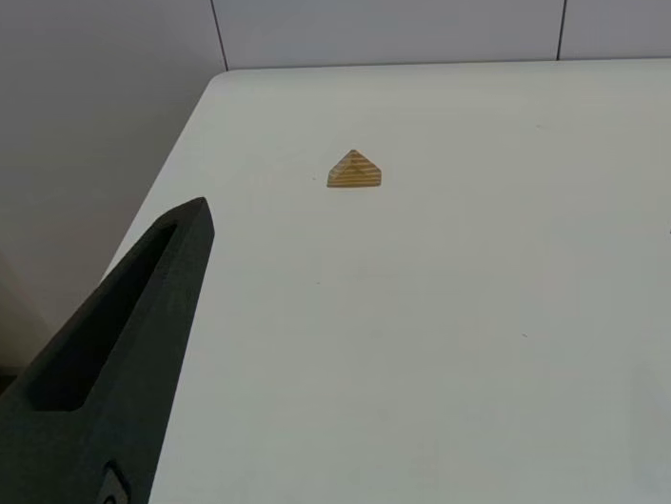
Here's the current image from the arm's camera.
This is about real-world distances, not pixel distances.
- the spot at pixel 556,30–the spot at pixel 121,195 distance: 62.8 cm
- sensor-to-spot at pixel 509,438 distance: 34.8 cm
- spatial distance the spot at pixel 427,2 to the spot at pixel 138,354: 66.8 cm
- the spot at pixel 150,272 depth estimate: 10.3 cm
